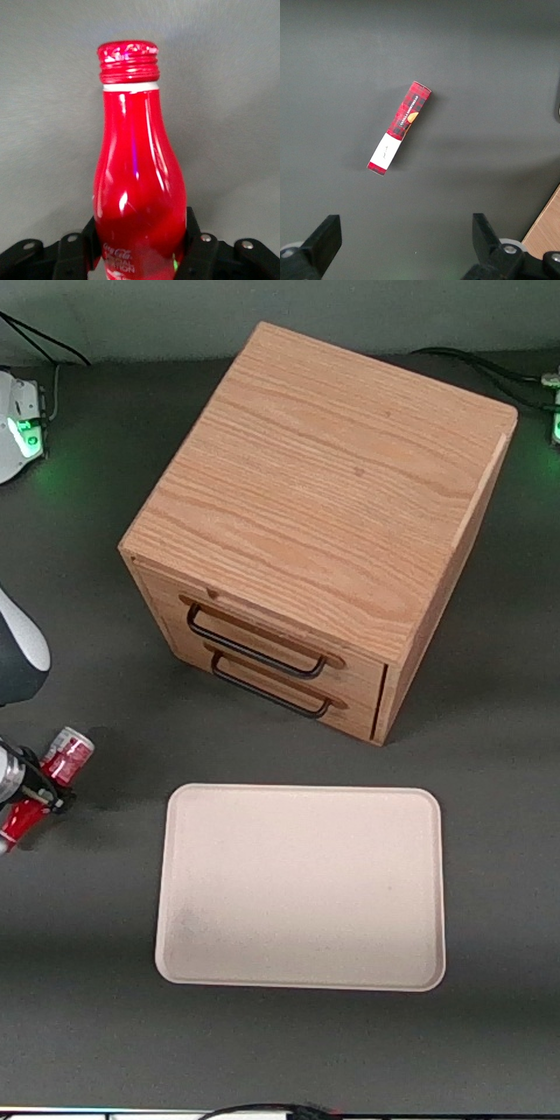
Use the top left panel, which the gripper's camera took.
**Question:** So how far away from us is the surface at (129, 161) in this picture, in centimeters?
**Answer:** ~10.4 centimeters.

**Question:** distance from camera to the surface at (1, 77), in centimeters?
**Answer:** ~15.6 centimeters.

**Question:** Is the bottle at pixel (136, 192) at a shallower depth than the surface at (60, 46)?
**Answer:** Yes.

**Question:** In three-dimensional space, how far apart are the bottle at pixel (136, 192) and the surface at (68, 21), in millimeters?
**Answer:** ~116 millimeters.

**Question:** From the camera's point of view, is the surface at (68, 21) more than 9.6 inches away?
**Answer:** No.

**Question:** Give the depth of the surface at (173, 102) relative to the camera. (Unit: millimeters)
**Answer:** ~157 millimeters.

